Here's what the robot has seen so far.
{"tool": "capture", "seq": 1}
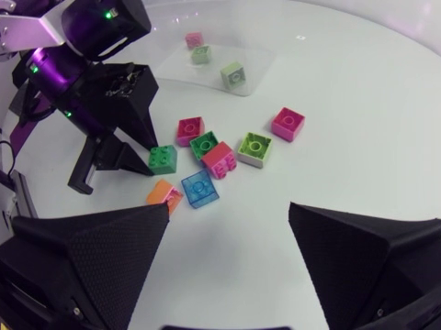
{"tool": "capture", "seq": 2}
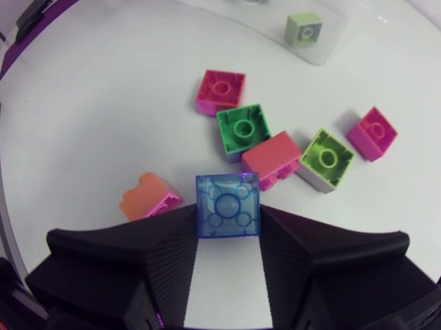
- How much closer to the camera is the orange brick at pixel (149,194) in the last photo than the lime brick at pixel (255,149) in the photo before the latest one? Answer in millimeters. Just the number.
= 133
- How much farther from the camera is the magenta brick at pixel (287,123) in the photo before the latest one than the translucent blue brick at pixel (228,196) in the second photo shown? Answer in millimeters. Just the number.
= 160
